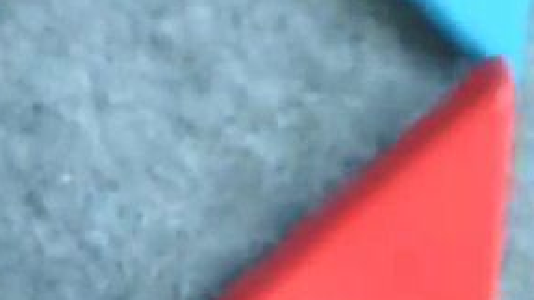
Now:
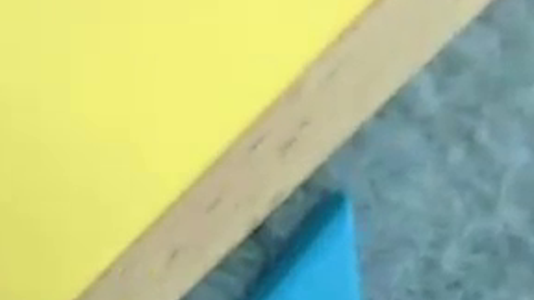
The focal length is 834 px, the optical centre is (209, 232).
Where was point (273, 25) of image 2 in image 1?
out of view
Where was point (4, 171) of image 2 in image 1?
out of view
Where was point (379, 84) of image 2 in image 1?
out of view
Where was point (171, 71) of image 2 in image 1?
out of view
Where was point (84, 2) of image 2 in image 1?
out of view
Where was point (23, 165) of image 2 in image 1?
out of view
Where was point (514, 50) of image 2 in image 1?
out of view
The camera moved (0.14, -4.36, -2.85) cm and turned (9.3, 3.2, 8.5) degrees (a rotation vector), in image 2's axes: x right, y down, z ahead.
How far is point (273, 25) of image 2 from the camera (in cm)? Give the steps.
In image 1: out of view, so can't triangulate
Depth by eye ~ 8.8 cm
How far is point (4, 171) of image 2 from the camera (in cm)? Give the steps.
In image 1: out of view, so can't triangulate
Depth by eye ~ 9.4 cm
